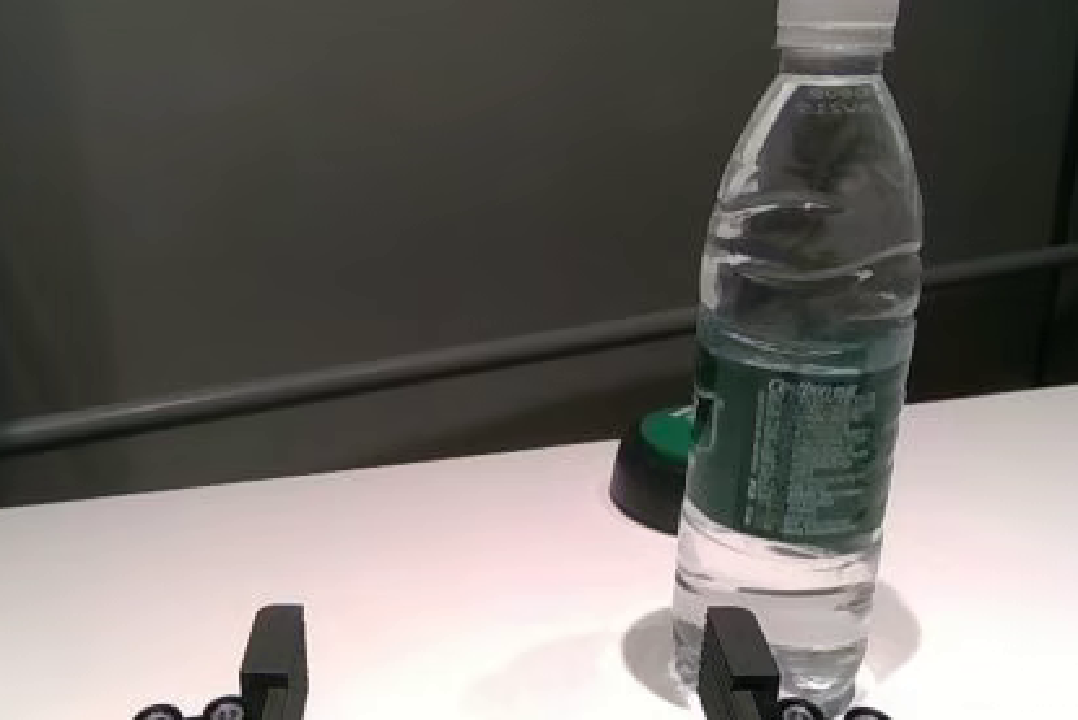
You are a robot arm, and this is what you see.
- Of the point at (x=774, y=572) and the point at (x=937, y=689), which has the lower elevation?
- The point at (x=937, y=689).
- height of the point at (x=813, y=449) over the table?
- 9.5 centimeters.
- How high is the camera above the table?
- 21.2 centimeters.
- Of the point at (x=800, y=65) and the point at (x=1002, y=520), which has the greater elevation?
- The point at (x=800, y=65).
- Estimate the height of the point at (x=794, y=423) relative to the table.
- 10.2 centimeters.
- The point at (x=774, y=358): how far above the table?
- 12.0 centimeters.
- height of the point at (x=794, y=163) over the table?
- 17.2 centimeters.
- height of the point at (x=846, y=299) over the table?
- 13.7 centimeters.
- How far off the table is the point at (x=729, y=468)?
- 8.4 centimeters.
